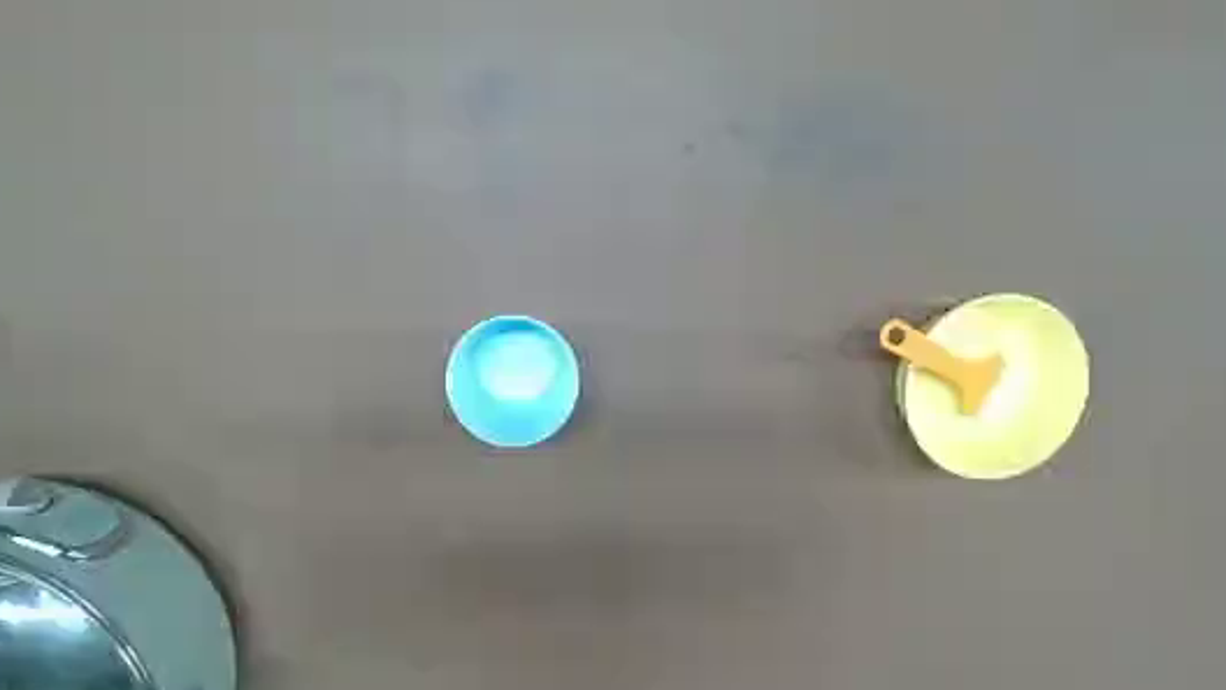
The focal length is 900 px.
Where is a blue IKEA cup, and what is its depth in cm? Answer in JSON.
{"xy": [511, 382], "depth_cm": 59.1}
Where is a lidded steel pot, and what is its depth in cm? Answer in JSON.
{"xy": [1, 684], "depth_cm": 58.9}
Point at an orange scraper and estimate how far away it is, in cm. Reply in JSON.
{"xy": [943, 361], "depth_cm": 57.2}
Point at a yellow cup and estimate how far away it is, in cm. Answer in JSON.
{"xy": [1004, 389], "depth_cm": 60.5}
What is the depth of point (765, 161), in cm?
57.4
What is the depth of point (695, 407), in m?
0.608
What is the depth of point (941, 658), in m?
0.656
